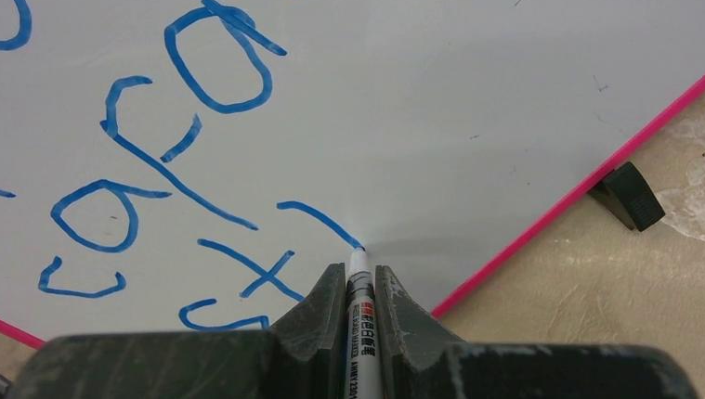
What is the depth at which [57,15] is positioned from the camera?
0.136 meters

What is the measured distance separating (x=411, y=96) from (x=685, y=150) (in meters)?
0.142

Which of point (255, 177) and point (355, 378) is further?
point (255, 177)

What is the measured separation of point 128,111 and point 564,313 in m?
0.215

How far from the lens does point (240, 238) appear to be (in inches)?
6.72

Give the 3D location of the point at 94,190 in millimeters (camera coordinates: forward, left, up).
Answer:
(158, 100, 3)

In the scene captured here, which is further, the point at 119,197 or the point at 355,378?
the point at 119,197

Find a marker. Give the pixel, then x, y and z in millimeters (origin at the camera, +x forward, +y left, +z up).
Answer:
[360,314], at (106, -2, -30)

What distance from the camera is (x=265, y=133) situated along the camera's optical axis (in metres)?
0.155

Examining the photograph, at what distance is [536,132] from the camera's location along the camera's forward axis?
163mm

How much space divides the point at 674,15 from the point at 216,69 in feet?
0.575

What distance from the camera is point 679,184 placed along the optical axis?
18.5 centimetres

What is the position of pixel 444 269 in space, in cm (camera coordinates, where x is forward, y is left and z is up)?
(18.6, -4.3, -3.3)

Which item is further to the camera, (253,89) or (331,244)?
(331,244)

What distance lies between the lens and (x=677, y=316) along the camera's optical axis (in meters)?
0.177

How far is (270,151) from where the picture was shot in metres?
0.157

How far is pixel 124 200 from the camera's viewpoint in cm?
16.0

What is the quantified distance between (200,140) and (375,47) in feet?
0.242
